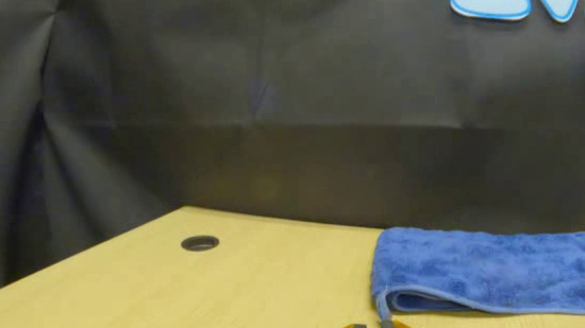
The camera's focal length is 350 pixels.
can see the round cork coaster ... No.
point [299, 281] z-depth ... 16 in.
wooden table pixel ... [133, 321]
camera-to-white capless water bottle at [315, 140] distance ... Can't see any white capless water bottle.
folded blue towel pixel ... [511, 274]
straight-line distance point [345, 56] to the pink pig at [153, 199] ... No pink pig visible.
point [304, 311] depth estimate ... 13 in.
